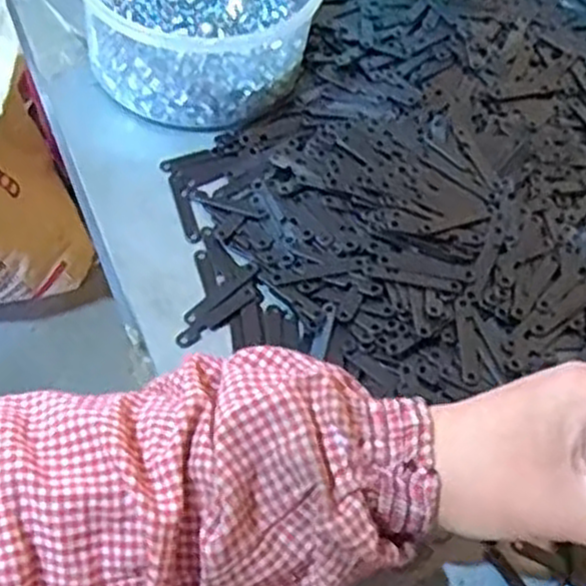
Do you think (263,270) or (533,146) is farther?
(533,146)

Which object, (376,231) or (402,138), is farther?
(402,138)

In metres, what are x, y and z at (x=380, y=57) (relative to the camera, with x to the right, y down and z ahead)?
(0.054, -0.154, 0.569)

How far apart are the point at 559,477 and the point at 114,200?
301 millimetres

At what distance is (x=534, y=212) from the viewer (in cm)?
49.0

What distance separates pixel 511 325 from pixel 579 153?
0.14 metres

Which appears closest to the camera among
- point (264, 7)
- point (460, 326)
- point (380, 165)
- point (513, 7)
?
point (460, 326)

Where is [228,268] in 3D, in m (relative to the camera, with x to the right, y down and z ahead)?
(-0.037, -0.013, 0.453)

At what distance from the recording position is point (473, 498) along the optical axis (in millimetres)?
309

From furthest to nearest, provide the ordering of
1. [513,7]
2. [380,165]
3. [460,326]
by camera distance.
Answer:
[513,7]
[380,165]
[460,326]

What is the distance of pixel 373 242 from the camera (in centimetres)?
46.0

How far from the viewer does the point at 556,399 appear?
1.033ft

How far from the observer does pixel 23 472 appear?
0.30 metres

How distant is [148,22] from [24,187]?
923 millimetres

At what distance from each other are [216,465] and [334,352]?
0.13 metres

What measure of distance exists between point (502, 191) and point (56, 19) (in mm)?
323

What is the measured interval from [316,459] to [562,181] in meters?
0.28

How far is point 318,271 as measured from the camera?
0.45 m

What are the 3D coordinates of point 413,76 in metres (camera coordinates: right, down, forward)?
(0.075, -0.139, 0.561)

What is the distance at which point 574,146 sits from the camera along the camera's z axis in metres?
0.53

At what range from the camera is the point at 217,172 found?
497 mm

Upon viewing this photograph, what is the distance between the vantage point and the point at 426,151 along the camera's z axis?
0.51 metres

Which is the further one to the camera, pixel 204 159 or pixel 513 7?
pixel 513 7
